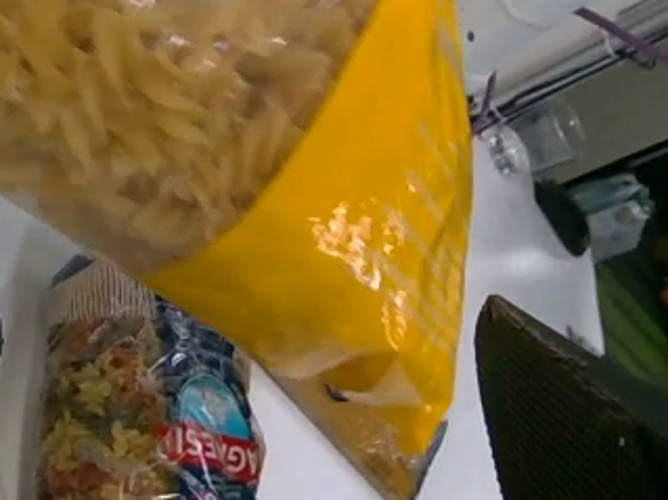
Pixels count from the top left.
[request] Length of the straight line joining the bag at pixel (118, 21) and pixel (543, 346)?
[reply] 8.7 centimetres
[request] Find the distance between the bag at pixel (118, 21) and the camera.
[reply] 13.8 centimetres
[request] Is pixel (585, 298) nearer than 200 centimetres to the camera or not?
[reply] Yes
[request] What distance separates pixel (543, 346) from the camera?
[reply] 11.7 centimetres
